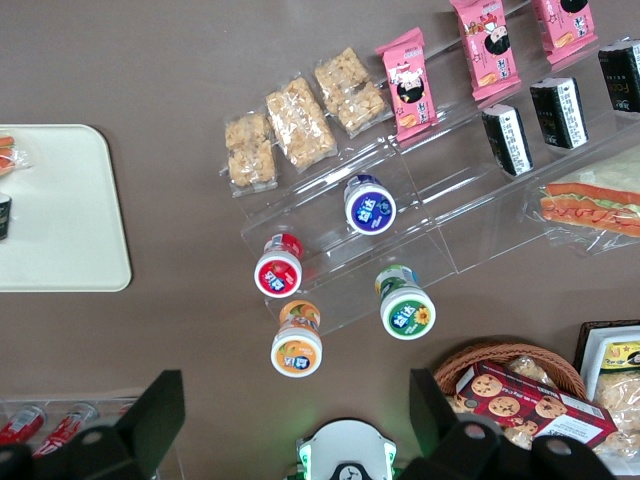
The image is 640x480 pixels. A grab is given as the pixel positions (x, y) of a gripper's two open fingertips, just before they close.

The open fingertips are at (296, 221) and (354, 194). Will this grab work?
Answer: No

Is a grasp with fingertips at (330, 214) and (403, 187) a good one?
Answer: Yes

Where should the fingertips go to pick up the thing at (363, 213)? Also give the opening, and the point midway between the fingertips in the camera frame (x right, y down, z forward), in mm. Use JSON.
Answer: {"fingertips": [[338, 217], [397, 190]], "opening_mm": 75, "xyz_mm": [51, -43, 452]}

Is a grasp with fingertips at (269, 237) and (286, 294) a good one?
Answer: No

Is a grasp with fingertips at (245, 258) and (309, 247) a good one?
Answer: Yes

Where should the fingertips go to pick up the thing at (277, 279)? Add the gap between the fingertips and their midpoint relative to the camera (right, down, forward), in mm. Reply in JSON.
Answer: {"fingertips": [[247, 261], [314, 268]], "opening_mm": 82, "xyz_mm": [-53, 30, 475]}

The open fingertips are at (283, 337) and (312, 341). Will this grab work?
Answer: No

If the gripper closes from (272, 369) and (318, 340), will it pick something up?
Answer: No

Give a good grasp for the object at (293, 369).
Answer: [[265, 337], [330, 343]]

